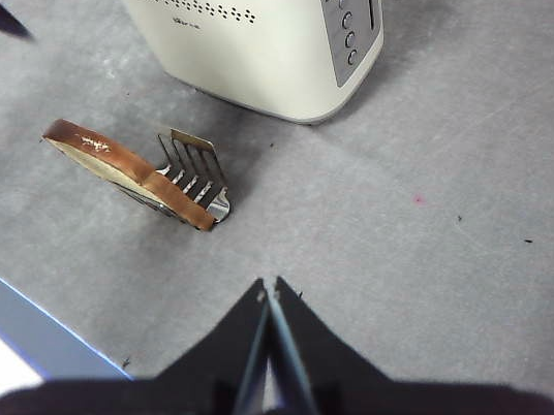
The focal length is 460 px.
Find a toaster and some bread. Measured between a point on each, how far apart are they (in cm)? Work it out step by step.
Toaster: pixel (276, 33), depth: about 36.6 cm
Bread: pixel (113, 162), depth: about 34.2 cm
Difference in the image plane: about 15.8 cm
Depth difference = 36.6 - 34.2 = 2.4 cm
Straight-line distance = sqrt(difference in the image plane^2 + depth difference^2) = sqrt(15.8^2 + 2.4^2) = 16.0 cm
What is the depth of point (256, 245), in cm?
42.8
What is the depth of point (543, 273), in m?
0.353
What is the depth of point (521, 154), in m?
0.404
